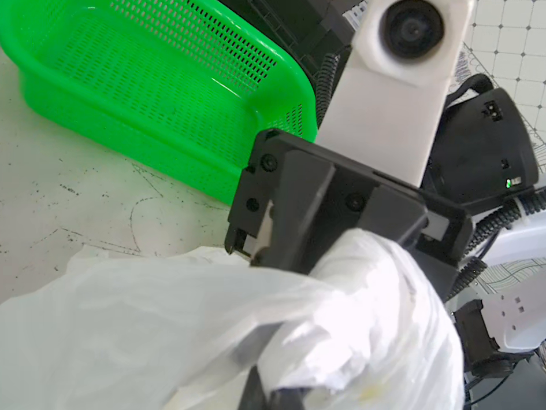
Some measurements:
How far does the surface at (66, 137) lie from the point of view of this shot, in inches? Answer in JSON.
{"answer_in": 16.4}
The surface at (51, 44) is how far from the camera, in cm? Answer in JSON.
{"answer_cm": 44.0}
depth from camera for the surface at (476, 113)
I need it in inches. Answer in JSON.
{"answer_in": 8.6}
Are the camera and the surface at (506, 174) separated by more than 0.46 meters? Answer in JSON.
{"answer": false}
